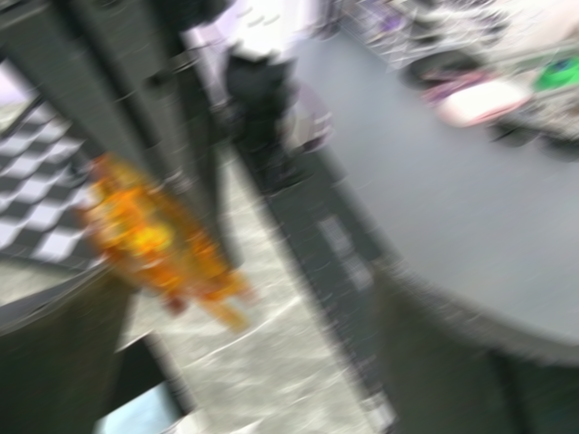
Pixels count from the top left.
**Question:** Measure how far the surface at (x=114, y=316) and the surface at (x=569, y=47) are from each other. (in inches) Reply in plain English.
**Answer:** approx 39.6 in

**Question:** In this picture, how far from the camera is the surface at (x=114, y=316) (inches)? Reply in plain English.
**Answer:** It's about 4.8 in away.

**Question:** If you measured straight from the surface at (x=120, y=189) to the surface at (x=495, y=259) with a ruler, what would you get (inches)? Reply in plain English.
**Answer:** 19.7 in

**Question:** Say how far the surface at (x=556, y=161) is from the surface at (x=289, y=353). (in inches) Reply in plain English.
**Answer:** Approximately 20.3 in.

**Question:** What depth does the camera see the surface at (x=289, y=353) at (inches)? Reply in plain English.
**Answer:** The depth is 16.0 in.

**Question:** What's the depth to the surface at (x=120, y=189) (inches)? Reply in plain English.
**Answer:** 4.2 in or so.

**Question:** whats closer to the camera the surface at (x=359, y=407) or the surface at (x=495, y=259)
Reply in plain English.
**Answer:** I'd say the surface at (x=359, y=407).

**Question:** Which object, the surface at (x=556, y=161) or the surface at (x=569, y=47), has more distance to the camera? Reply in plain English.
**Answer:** The surface at (x=569, y=47) is further.

